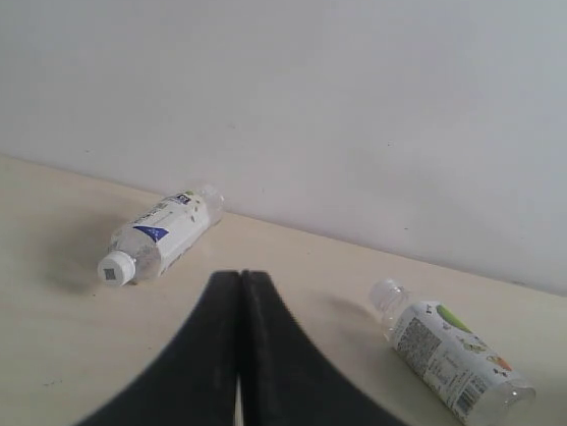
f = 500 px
### Estimate the straight-line distance from the gripper tips to the white-blue labelled bottle at (163, 235). Measure in cm.
37.5 cm

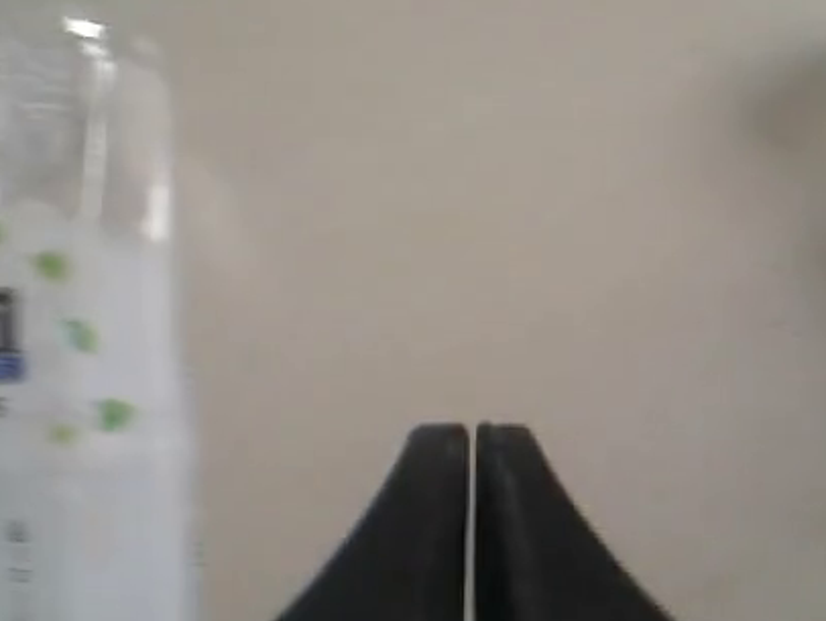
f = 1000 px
### Estimate the straight-line distance from the gripper tips to the white-blue label at (31, 402). Measure in cm.
12.4 cm

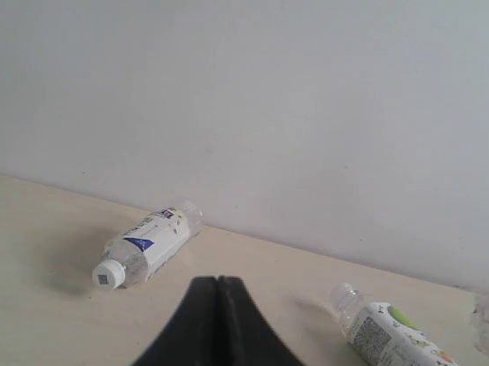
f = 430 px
### Estimate the straight-line distance from the gripper tips to the white-blue bottle at (148, 247). Measure in cm.
37.2 cm

